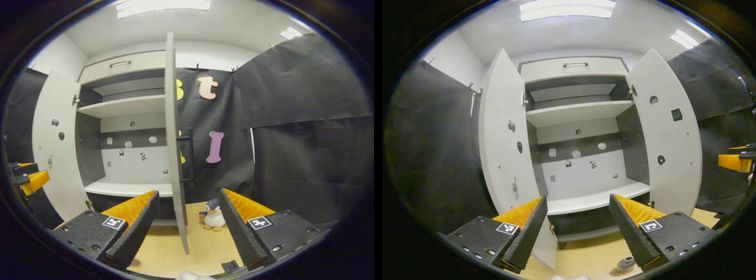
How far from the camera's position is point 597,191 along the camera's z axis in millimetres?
564

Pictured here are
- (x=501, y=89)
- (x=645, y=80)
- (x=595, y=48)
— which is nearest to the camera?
(x=501, y=89)

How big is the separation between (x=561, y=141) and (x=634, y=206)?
60.6 cm

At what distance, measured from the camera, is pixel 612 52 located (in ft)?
4.098

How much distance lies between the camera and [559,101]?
709 mm

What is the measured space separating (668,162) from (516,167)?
0.455 m

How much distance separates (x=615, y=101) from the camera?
48.0 centimetres

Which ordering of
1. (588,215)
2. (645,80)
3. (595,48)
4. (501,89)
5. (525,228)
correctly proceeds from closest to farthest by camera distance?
(525,228)
(501,89)
(645,80)
(588,215)
(595,48)

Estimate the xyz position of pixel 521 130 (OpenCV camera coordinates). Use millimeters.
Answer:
(-149, -34, 366)

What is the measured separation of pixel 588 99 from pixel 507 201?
2.345 feet

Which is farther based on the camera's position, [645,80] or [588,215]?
[588,215]

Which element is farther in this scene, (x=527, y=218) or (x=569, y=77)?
(x=569, y=77)

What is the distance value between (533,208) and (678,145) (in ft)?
1.290

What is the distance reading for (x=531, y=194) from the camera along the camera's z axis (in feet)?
1.061

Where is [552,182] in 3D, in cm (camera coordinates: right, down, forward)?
(-9.6, 27.1, 65.3)

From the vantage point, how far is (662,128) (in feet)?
1.067

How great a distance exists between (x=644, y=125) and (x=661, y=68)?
0.269 meters

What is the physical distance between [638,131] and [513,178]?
1.682ft

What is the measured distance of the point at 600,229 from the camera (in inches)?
16.73

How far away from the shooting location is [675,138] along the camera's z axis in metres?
0.268

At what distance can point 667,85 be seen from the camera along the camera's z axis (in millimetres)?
252

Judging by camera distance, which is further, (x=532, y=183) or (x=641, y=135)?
(x=641, y=135)

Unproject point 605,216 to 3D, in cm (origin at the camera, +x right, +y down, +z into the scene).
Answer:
(19.1, 47.6, 53.8)
